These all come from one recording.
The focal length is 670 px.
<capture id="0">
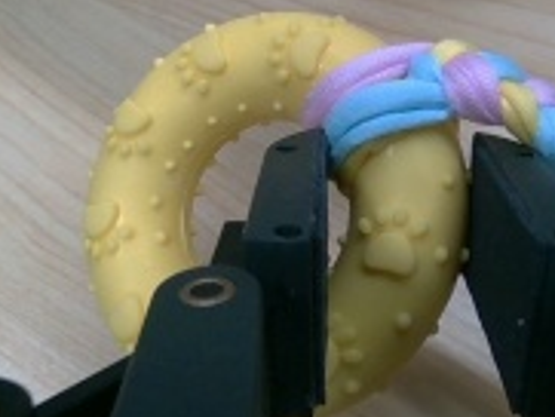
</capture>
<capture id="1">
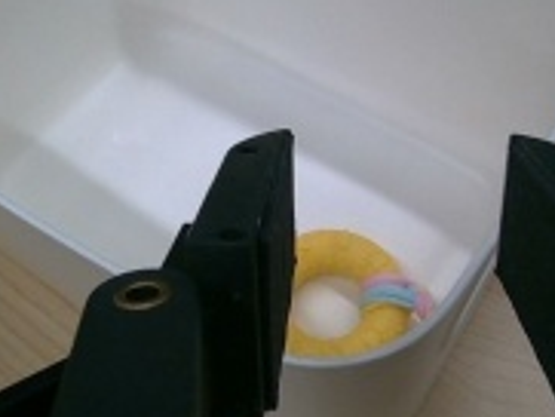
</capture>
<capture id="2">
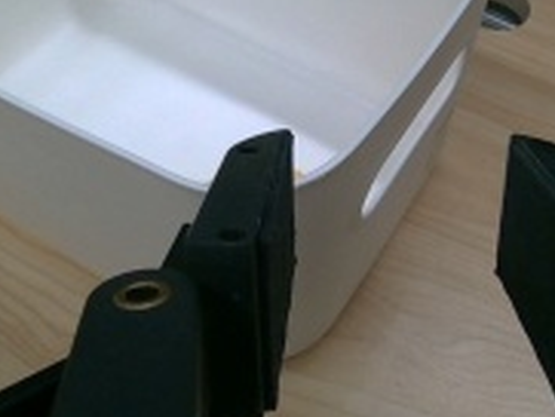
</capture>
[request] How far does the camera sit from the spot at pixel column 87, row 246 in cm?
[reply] I'd say 28.8cm.
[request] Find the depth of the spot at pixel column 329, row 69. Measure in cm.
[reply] Depth: 37.3cm.
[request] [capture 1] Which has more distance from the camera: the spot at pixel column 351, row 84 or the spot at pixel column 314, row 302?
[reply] I think the spot at pixel column 351, row 84.
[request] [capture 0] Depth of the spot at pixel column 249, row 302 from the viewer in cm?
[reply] The camera is 7.1cm from the spot at pixel column 249, row 302.
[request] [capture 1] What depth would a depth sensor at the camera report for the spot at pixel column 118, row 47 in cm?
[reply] Maybe 38.1cm.
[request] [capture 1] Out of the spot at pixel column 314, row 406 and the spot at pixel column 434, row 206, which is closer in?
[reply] the spot at pixel column 314, row 406
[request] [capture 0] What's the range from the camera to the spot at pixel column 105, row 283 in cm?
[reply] Depth: 10.8cm.
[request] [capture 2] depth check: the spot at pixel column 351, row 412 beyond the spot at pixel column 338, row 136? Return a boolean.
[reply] false
